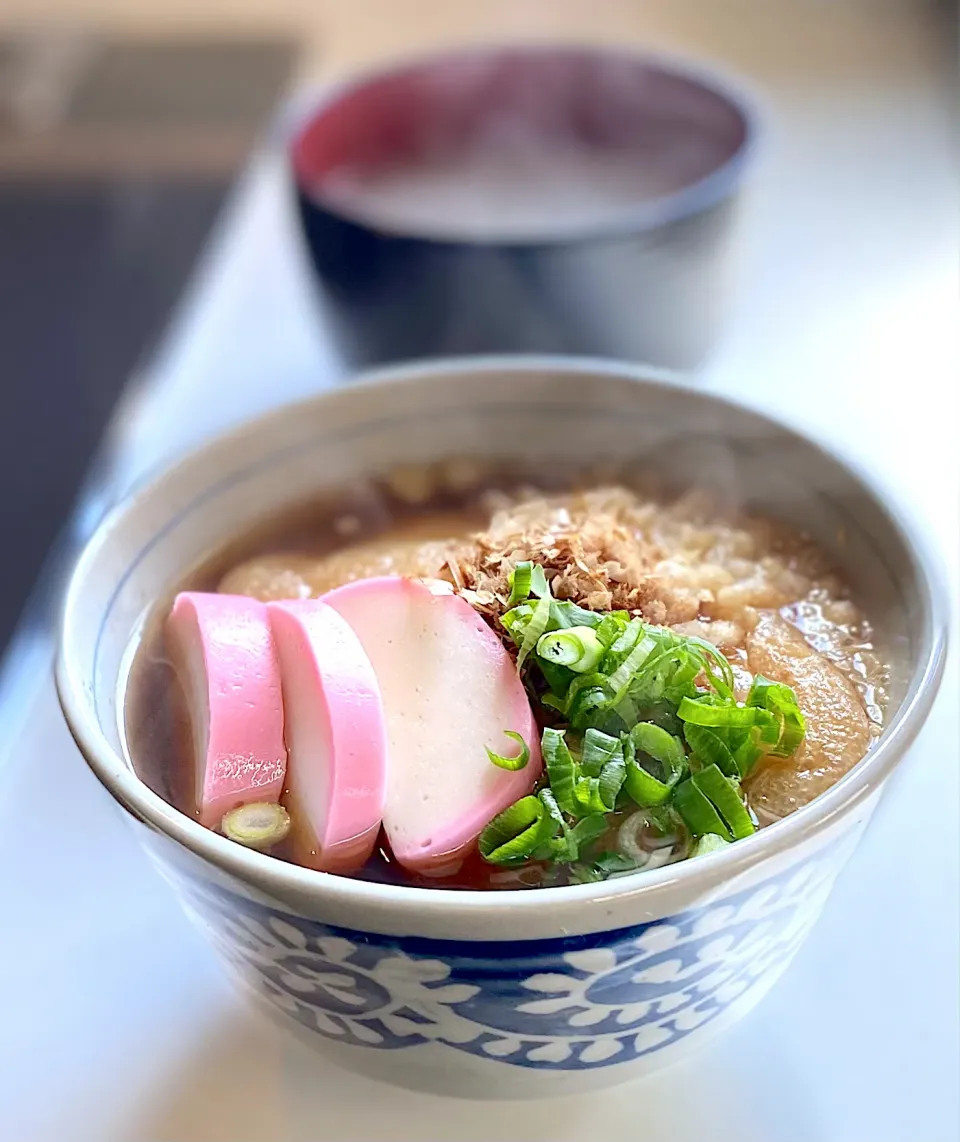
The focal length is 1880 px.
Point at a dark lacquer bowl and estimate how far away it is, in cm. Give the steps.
Location: (523, 204)
Edges: (300, 211), (735, 198)
Span in the image = √((735 − 300)² + (211 − 198)²) = 435 px
Physical span ≈ 11.9 cm
Depth = focal length × physical span / span in the image = 1880 × 11.9 / 435 = 51.4 cm
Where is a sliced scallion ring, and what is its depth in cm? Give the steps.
Location: (725, 801)
Edges: (703, 770), (749, 835)
Span in the image = √((749 − 703)² + (835 − 770)²) = 80 px
Physical span ≈ 1.3 cm
Depth = focal length × physical span / span in the image = 1880 × 1.3 / 80 = 30.6 cm
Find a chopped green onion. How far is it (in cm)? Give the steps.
Location: (559, 769)
Edges: (548, 726), (574, 814)
Span in the image = √((574 − 548)² + (814 − 726)²) = 92 px
Physical span ≈ 1.5 cm
Depth = focal length × physical span / span in the image = 1880 × 1.5 / 92 = 30.7 cm
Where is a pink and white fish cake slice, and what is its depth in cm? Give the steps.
Location: (329, 736)
Edges: (313, 598), (345, 870)
Span in the image = √((345 − 313)² + (870 − 598)²) = 274 px
Physical span ≈ 4.7 cm
Depth = focal length × physical span / span in the image = 1880 × 4.7 / 274 = 32.2 cm
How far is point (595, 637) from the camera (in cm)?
33.1
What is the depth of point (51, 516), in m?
0.580
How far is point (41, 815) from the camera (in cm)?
39.6
